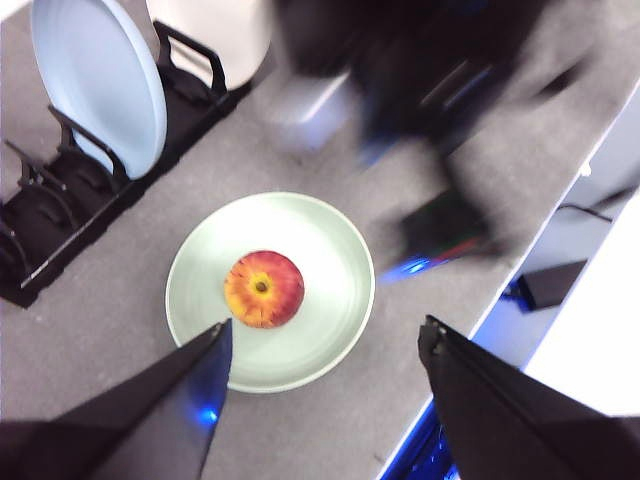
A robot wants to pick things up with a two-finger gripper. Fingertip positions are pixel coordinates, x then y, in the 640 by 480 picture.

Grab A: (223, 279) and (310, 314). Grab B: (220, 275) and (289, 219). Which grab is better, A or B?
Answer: A

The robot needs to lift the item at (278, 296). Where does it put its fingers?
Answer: [[223, 321], [309, 266]]

